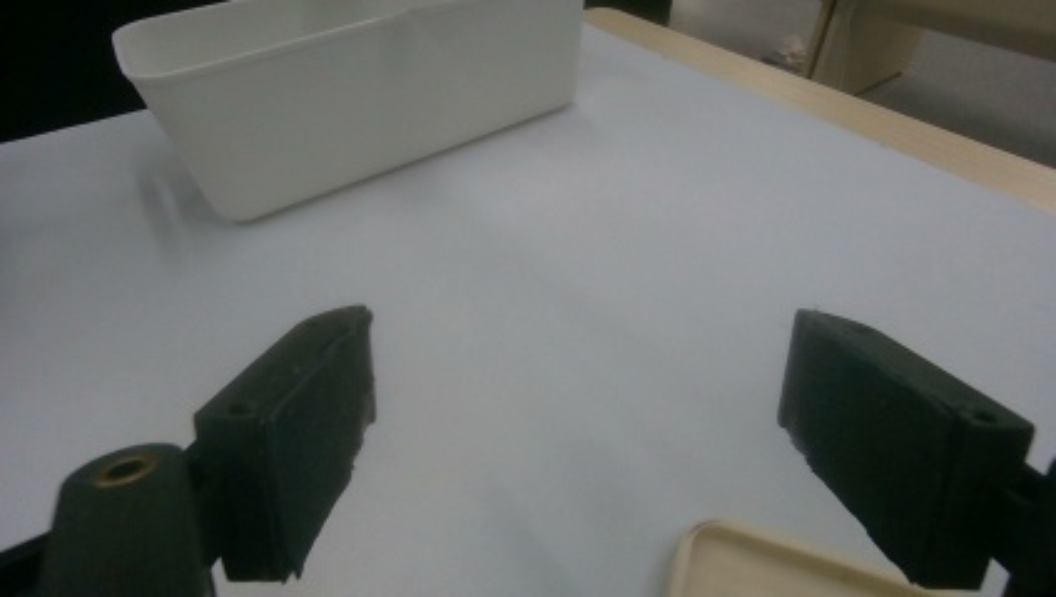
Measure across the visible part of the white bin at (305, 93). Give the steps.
True size ~ 25.6 cm
Opposite edges: (161, 126), (578, 39)
Size in pixels = sqrt((578 - 161)**2 + (126 - 39)**2) = 426 px
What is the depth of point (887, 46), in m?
1.817
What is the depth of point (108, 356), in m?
0.253
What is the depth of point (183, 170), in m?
0.366
